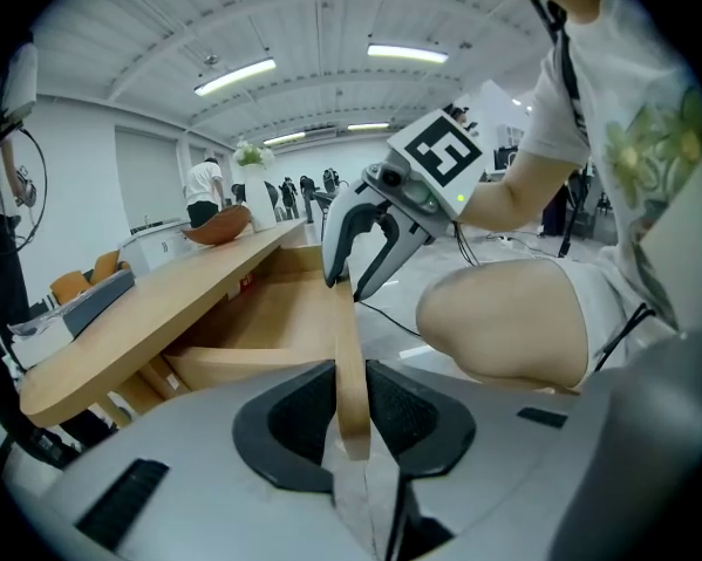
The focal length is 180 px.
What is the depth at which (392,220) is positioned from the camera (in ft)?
0.56

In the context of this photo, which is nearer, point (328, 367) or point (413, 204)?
point (328, 367)

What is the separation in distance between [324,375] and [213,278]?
0.17 meters

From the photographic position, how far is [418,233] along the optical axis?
0.546 feet

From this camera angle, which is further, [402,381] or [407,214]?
[407,214]

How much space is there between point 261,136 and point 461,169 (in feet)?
18.65

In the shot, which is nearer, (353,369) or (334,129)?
(353,369)

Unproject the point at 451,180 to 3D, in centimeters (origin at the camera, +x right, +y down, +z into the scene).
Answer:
(8.6, -8.5, 12.7)

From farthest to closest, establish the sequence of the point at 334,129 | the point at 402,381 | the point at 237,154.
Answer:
1. the point at 334,129
2. the point at 237,154
3. the point at 402,381

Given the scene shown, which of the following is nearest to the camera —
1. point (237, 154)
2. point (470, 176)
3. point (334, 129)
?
point (470, 176)

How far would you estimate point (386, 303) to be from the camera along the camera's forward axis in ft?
2.91

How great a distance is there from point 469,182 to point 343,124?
587.5 centimetres

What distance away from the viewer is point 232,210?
415 mm

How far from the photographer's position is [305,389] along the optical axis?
0.225 feet

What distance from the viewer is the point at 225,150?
3512 mm

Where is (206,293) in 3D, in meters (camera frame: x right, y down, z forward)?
(-0.130, 0.012, 0.133)

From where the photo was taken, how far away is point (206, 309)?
130mm

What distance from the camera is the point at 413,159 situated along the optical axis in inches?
5.14

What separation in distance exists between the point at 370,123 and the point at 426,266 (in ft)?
16.87

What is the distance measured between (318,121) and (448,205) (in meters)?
5.46

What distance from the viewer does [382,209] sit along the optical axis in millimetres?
174

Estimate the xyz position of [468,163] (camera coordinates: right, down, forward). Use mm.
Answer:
(102, -101, 120)

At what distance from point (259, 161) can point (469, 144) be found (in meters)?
0.63
